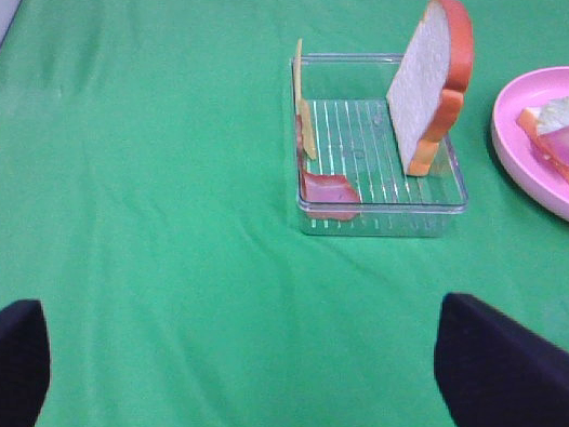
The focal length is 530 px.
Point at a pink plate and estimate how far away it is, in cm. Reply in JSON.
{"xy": [538, 87], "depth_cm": 55.4}
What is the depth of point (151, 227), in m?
0.464
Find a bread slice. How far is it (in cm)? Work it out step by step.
Position in the image: (429, 84)
Edge pixels: (400, 154), (465, 8)
Apparent size = sqrt((465 - 400)^2 + (154 - 8)^2) = 160 px
Real size: about 13.8 cm
Depth = focal length * real size / apparent size = 530 * 13.8 / 160 = 45.7 cm
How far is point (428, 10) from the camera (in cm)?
46.3
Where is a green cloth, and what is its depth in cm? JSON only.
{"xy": [115, 189], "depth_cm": 49.1}
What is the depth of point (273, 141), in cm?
52.9
